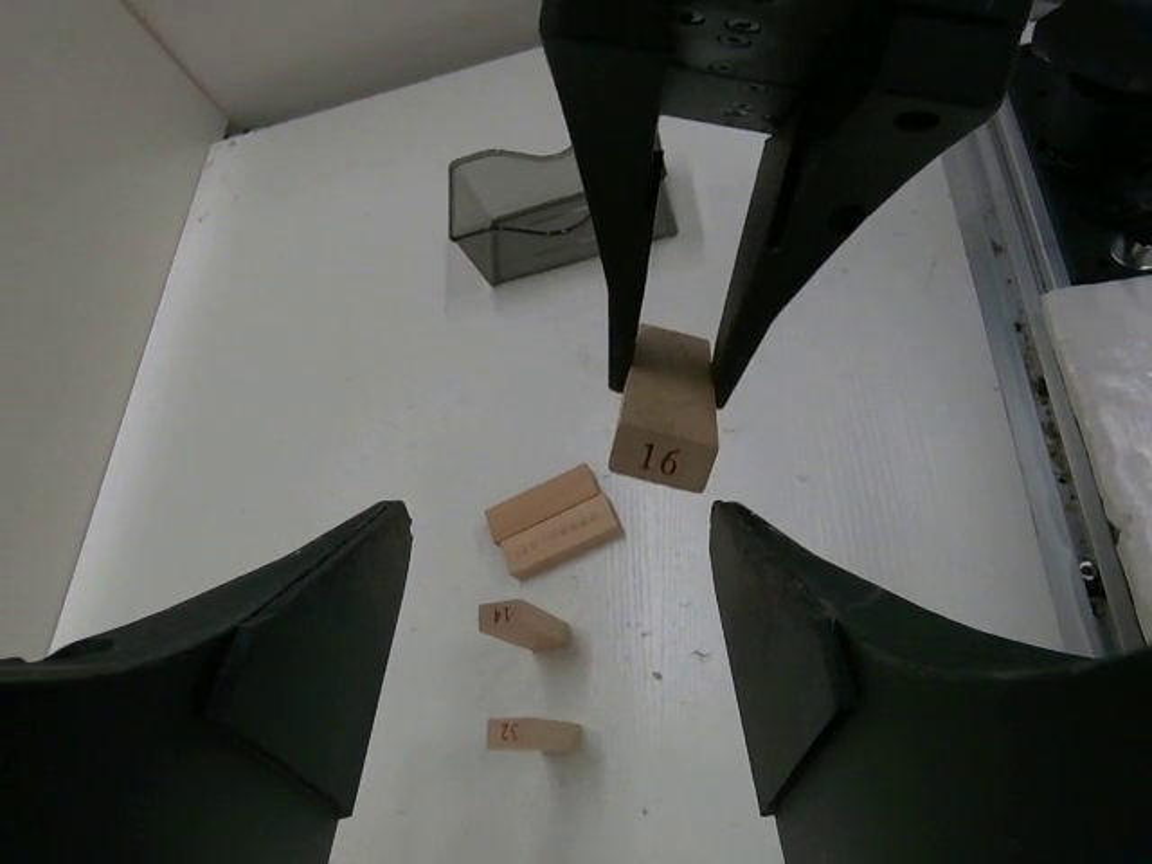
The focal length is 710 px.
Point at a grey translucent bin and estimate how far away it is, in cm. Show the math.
Position in the image: (517, 198)
Endpoints: (499, 150), (533, 271)
Size in the image = √((533 − 499)² + (271 − 150)²) = 126 px
True size ≈ 9.3 cm
Depth = focal length × true size ÷ size in the image = 710 × 9.3 ÷ 126 = 52.4 cm
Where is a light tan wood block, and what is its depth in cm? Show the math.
Position in the image: (666, 445)
Endpoints: (622, 398), (715, 418)
Size in the image = √((715 − 622)² + (418 − 398)²) = 95 px
True size ≈ 2.4 cm
Depth = focal length × true size ÷ size in the image = 710 × 2.4 ÷ 95 = 17.9 cm
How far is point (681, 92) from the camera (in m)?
0.167
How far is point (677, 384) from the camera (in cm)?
19.5
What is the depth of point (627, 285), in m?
0.175
